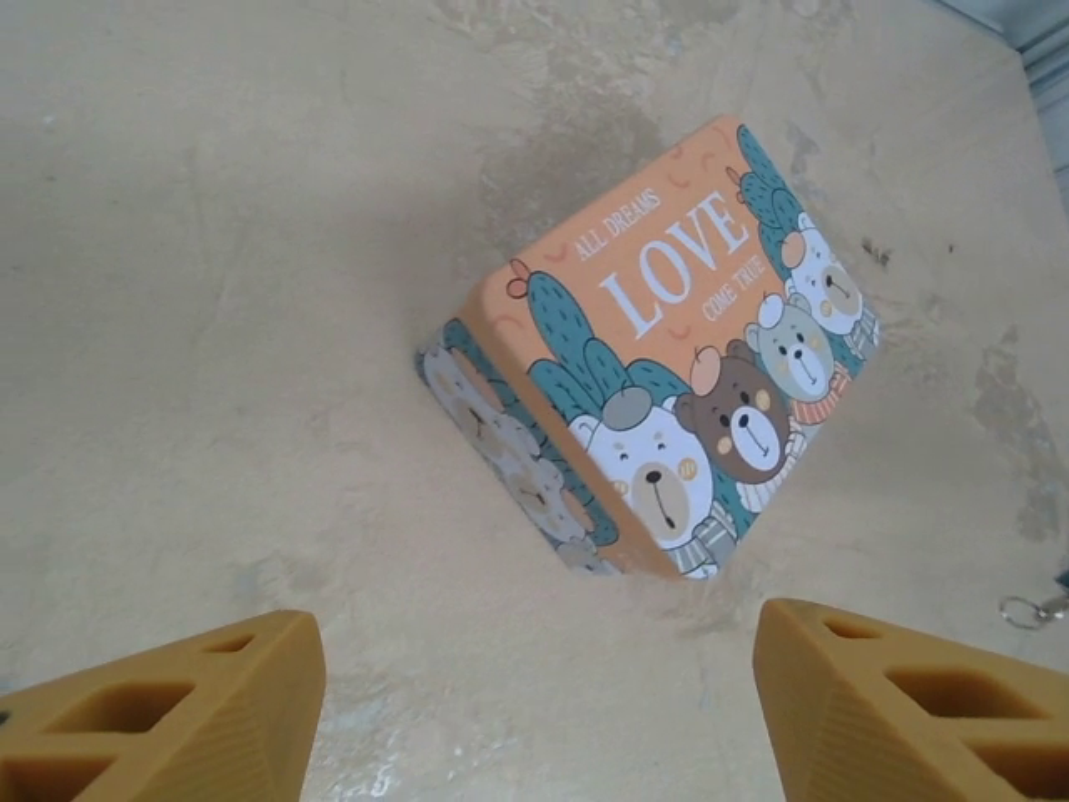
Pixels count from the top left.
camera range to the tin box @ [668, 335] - 24 cm.
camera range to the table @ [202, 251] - 24 cm.
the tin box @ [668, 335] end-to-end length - 18 cm.
